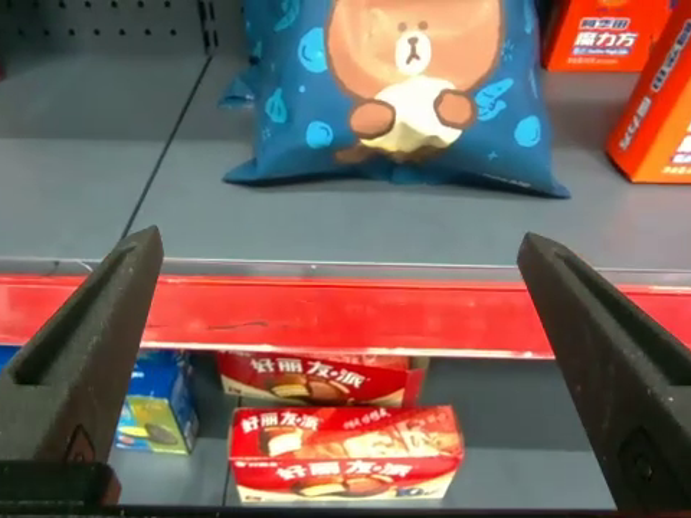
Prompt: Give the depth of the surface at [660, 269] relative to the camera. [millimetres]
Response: about 234 millimetres

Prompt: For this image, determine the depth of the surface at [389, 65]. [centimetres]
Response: about 23.2 centimetres

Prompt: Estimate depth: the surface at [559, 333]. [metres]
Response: about 0.108 metres

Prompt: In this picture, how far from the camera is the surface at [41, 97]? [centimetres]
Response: about 37.2 centimetres

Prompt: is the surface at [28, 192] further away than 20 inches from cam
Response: no

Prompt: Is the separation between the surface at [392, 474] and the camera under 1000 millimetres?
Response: yes

